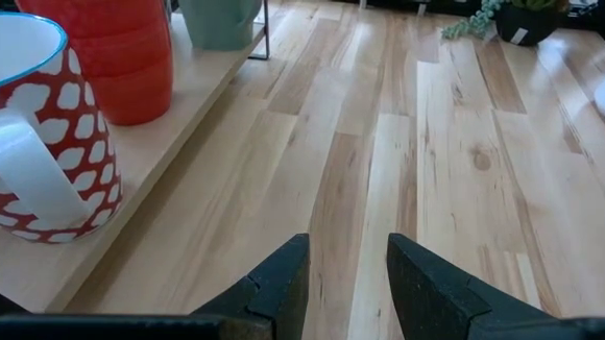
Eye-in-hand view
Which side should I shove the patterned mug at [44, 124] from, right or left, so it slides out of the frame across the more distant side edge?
Left
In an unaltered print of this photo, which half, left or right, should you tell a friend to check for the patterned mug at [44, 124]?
Left
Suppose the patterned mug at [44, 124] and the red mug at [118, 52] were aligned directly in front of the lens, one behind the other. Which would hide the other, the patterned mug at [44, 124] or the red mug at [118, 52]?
The patterned mug
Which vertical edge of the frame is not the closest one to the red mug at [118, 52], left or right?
Right
